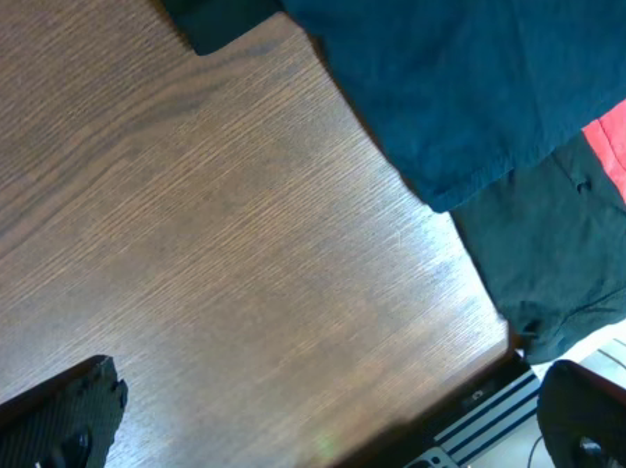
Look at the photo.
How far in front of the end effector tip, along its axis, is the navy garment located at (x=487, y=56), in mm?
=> 203 mm
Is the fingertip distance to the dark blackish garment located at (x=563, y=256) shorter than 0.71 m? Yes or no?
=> yes
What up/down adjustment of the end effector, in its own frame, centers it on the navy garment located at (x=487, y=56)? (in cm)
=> up by 4.7 cm
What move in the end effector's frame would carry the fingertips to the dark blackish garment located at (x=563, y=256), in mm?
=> right by 177 mm, then down by 99 mm, then forward by 228 mm
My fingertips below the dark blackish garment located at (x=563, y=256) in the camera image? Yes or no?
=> yes
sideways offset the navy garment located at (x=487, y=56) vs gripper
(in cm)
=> right by 9.0 cm
